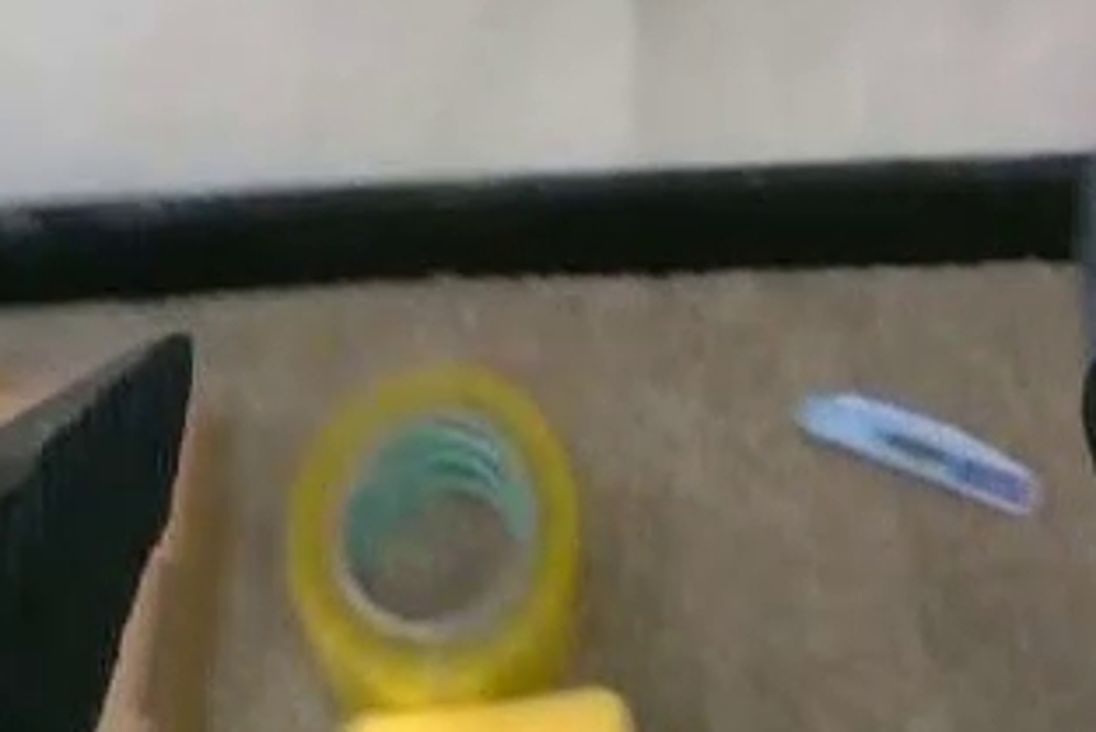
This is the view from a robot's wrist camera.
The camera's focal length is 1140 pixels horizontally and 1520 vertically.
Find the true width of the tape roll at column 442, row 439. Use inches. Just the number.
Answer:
5
